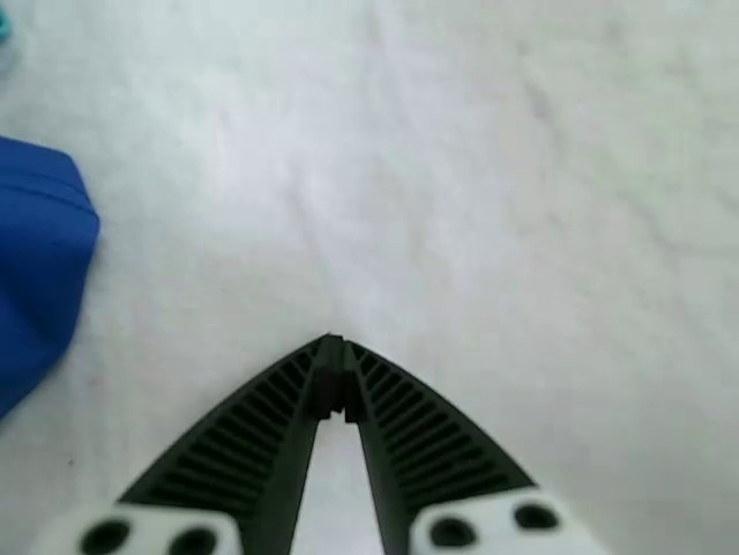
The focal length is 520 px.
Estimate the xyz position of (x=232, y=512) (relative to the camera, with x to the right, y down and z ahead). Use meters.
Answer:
(-0.021, 0.036, 0.080)

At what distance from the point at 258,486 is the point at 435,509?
2.9 cm

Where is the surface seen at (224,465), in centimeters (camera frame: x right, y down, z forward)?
(-2.4, 3.2, 8.9)

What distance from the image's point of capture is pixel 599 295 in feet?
0.39

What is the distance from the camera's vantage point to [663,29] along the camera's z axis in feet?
0.36

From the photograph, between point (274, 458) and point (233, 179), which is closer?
point (274, 458)

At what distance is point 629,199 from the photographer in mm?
116

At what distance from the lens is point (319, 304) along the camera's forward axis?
123 mm

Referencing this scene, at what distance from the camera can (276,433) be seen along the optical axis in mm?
96

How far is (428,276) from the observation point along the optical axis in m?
0.12

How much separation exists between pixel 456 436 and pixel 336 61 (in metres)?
0.08

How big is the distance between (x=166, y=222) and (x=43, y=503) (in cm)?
8.2

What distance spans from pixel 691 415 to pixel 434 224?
0.249 feet

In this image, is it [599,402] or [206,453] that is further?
[599,402]

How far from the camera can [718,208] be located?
0.12 meters

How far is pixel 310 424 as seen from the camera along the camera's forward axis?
4.25 inches

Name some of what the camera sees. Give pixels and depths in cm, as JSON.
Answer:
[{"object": "desk", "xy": [486, 175], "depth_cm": 11.6}]
